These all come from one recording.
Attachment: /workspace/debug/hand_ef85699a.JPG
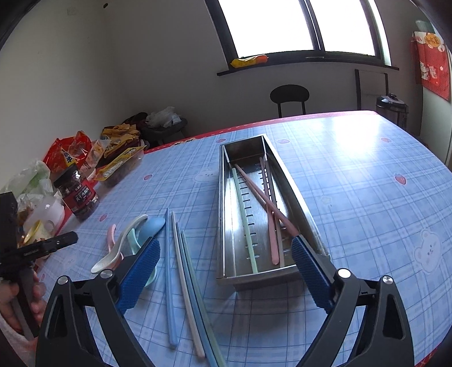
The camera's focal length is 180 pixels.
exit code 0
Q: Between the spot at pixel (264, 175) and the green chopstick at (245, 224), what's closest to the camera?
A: The green chopstick at (245, 224)
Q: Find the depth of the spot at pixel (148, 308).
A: About 6.1 inches
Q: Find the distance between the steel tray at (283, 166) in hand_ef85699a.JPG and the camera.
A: About 9.3 inches
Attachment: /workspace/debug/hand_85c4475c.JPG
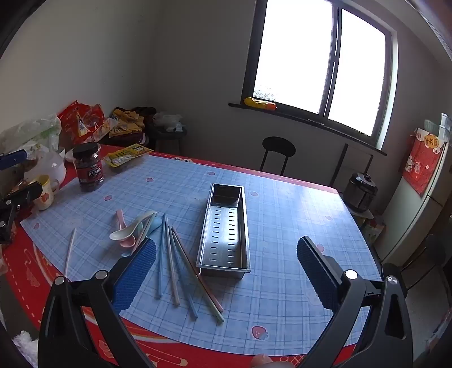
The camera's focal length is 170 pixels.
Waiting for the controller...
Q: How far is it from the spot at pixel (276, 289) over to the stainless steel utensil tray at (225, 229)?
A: About 7.5 inches
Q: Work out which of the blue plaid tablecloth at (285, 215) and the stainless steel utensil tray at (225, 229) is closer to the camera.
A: The stainless steel utensil tray
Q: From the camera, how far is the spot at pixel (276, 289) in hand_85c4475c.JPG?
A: About 11.3 inches
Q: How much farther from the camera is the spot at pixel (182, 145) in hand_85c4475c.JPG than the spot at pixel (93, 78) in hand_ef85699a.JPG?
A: 25.5 inches
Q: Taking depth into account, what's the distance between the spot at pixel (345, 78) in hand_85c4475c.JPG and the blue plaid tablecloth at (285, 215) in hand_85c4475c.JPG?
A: About 58.5 inches
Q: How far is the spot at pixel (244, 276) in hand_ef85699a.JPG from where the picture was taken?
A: About 5.1 inches
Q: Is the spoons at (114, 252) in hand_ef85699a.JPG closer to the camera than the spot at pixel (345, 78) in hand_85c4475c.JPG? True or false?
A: True
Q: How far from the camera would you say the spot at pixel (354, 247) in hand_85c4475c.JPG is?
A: About 15.3 inches
